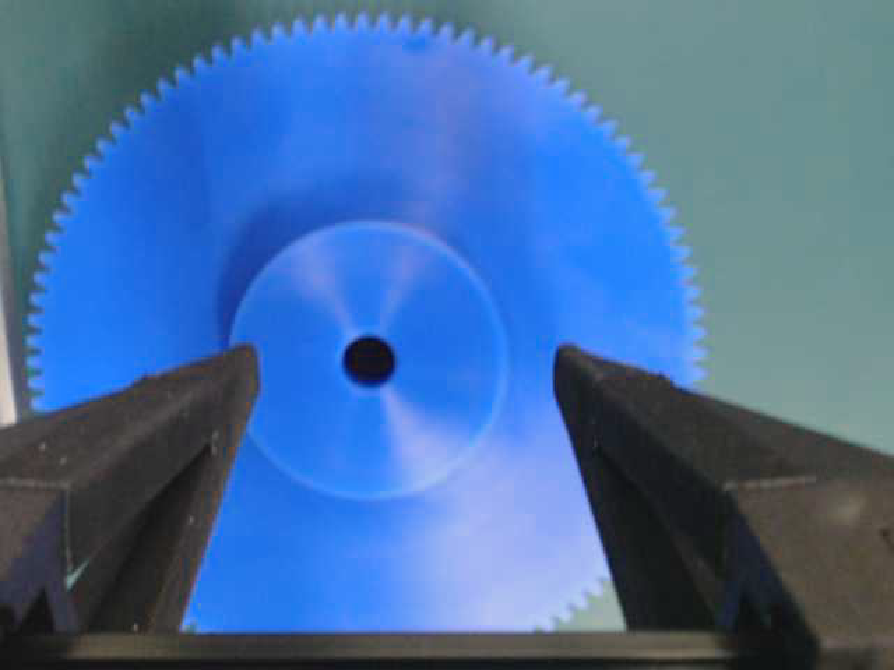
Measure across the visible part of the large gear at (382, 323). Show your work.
True size ~ 13.9 cm
Opposite edges: (31, 323), (694, 323)
Size in the image = 694 - 31 = 663 px
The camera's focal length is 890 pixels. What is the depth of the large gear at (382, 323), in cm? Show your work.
Depth = focal length * true size / size in the image = 890 * 13.9 / 663 = 18.7 cm
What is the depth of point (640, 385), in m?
0.12
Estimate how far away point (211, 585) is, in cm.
18.5
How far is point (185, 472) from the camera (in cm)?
13.1
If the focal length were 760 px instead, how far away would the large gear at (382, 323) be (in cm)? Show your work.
Depth = focal length * true size / size in the image = 760 * 13.9 / 663 = 15.9 cm
